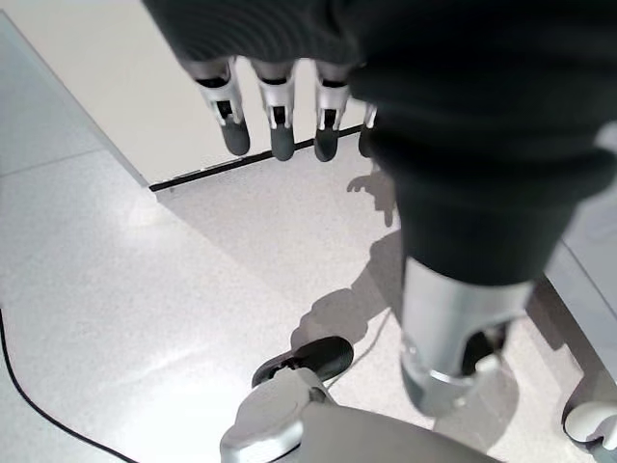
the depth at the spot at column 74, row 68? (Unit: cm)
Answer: 41.5 cm
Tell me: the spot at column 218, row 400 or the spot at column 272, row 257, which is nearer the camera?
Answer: the spot at column 218, row 400
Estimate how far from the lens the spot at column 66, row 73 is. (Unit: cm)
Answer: 41.9 cm
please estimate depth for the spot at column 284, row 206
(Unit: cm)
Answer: 66.6 cm
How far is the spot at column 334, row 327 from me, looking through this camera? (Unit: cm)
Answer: 57.7 cm
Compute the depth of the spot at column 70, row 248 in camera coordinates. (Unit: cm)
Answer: 62.5 cm
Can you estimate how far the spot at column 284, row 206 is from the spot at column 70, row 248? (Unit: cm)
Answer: 45.5 cm
